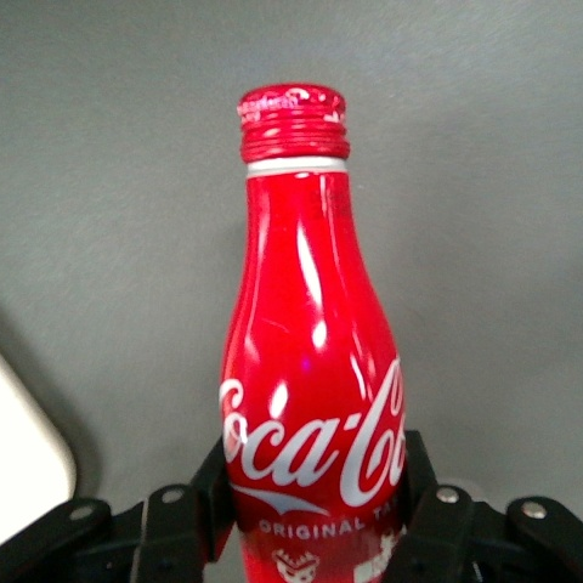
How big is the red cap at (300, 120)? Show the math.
True size: about 2.5 cm
Endpoints: (242, 123), (344, 119)
Apparent size = sqrt((344 - 242)^2 + (123 - 119)^2) = 102 px
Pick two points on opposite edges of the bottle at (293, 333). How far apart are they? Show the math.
True size: about 4.2 cm
Endpoints: (228, 335), (390, 331)
Apparent size = sqrt((390 - 228)^2 + (335 - 331)^2) = 162 px
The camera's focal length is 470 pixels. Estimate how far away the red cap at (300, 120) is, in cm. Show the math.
Depth = focal length * true size / apparent size = 470 * 2.5 / 102 = 11.5 cm
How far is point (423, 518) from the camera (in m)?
0.097
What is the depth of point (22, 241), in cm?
21.9
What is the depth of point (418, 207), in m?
0.221
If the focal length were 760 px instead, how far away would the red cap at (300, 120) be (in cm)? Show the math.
Depth = focal length * true size / apparent size = 760 * 2.5 / 102 = 18.6 cm
